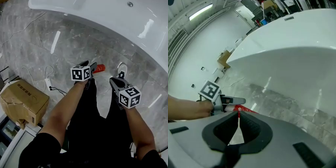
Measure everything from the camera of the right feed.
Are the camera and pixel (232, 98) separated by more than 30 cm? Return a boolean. false
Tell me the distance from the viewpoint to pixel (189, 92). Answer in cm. roughly 190.9 cm
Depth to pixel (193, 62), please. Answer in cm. roughly 179.3 cm
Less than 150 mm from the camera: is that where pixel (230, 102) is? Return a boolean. false
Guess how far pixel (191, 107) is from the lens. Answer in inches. roughly 4.6 in
